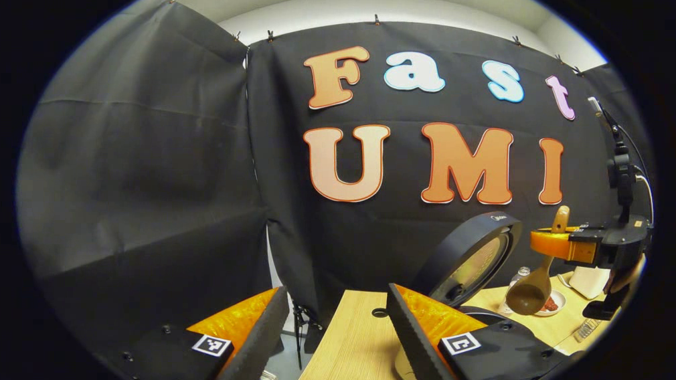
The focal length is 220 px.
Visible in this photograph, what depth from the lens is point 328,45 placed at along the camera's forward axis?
28.53 inches

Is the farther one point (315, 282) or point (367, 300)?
point (315, 282)

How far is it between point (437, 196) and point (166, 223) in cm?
83.3

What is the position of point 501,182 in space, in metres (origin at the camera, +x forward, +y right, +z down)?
(0.594, 0.578, -0.036)

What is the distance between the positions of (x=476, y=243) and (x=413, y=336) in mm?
189

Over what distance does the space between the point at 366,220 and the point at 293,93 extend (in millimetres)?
648

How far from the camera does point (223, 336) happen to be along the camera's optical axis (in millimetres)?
68

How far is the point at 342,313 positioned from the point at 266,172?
0.678 metres

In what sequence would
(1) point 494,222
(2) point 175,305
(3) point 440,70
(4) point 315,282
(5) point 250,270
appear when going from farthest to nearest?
(4) point 315,282 > (5) point 250,270 > (3) point 440,70 > (2) point 175,305 > (1) point 494,222

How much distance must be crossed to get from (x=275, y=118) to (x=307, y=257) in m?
0.716

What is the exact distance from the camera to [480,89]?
58.6 cm

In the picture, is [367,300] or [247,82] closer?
[367,300]

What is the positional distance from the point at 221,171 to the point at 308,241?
0.510m

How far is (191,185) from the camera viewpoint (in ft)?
1.753

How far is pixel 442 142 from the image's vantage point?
639mm

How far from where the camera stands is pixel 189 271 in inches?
18.57

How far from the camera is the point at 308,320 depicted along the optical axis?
0.983 metres

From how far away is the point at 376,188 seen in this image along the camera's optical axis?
73.8 cm

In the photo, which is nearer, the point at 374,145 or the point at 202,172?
the point at 202,172

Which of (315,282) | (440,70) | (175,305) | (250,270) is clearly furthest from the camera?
(315,282)

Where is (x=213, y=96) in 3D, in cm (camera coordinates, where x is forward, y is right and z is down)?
(61.9, -45.4, -39.6)

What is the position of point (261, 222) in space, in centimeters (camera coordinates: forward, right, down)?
(85.5, -32.5, 15.5)

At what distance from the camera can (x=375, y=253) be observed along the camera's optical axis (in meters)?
0.784
